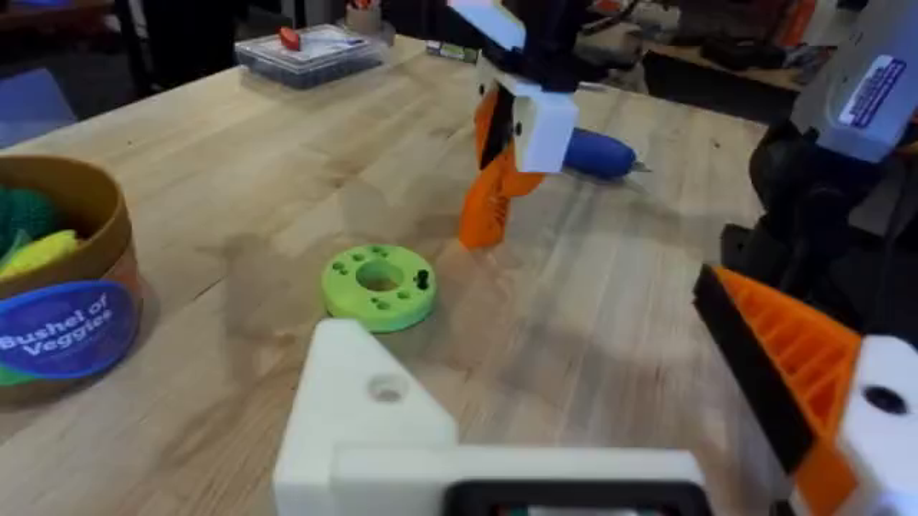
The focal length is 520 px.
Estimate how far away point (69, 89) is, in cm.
251.2
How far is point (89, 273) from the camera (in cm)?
28.6
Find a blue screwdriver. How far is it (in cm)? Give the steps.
Pixel: (600, 156)
Opposite edges: (601, 180), (615, 138)
Span in the image = √((615 − 601)² + (180 − 138)²) = 44 px
True span ≈ 5.1 cm
Depth = focal length × true span / span in the image = 520 × 5.1 / 44 = 60.3 cm
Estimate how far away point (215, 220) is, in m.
0.475
